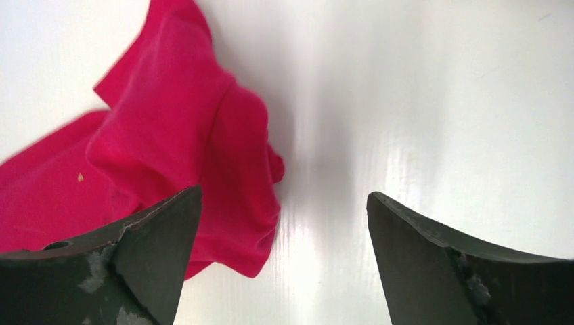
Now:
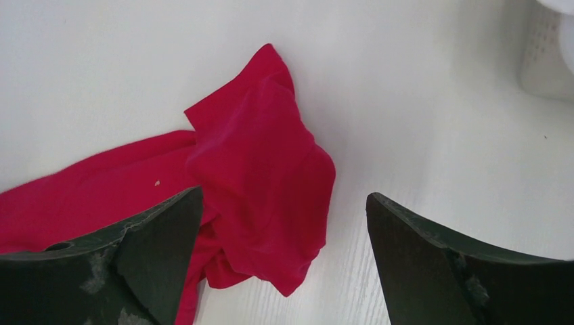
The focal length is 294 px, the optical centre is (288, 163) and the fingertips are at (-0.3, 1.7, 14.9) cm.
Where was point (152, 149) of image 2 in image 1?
[67, 138]
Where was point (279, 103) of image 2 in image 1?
[183, 42]
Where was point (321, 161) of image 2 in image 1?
[244, 103]
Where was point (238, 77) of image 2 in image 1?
[142, 32]
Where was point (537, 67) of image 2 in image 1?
out of view
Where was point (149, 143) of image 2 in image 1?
[62, 133]
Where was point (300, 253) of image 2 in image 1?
[252, 225]
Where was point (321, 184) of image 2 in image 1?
[251, 129]
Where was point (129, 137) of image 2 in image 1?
[41, 131]
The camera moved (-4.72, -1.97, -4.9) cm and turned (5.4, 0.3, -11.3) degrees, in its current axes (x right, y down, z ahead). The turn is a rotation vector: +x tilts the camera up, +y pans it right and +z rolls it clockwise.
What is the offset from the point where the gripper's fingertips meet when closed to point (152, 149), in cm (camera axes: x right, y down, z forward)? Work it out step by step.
Same point in image 1: (67, 138)
Lens distortion: small
Corrected for the turn = (67, 138) rotated by (-5.4, -0.3, 11.3) degrees = (73, 123)
Disparity in x = 73 - 152 = -79 px
Pixels from centre = 73 - 288 = -215 px
Depth = (focal length × move right - pixels from centre × move ahead) / disparity = (294 × (-4.72) - (-215) × (-4.9)) / (-79) = (-1387.68 - 1053.5) / (-79) = -2441.18 / (-79) = 30.9 cm
Right of the camera = (x - centre x) × depth / focal length = (152 - 288) × 30.9 / 294 = -14.3 cm
Down from the camera = (y - centre y) × depth / focal length = (149 - 163) × 30.9 / 294 = -1.5 cm
Offset = (right, down, depth) - fingertips = (-14.3, -1.5, 30.9) - (-0.3, 1.7, 14.9) = (-14.0, -3.2, 16.0) cm
Between the fingers? no
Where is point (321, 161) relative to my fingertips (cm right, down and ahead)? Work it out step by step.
Same point in image 1: (244, 103)
Lens distortion: small
Corrected for the turn = (244, 103) rotated by (-5.4, -0.3, 11.3) degrees = (253, 124)
Disparity in x = 253 - 321 = -68 px
Pixels from centre = 253 - 288 = -35 px
Depth = (focal length × move right - pixels from centre × move ahead) / disparity = (294 × (-4.72) - (-35) × (-4.9)) / (-68) = (-1387.68 - 171.5) / (-68) = -1559.18 / (-68) = 22.9 cm
Right of the camera = (x - centre x) × depth / focal length = (321 - 288) × 22.9 / 294 = 2.6 cm
Down from the camera = (y - centre y) × depth / focal length = (161 - 163) × 22.9 / 294 = -0.2 cm
Offset = (right, down, depth) - fingertips = (2.6, -0.2, 22.9) - (-0.3, 1.7, 14.9) = (2.9, -1.9, 8.0) cm
Between the fingers? no
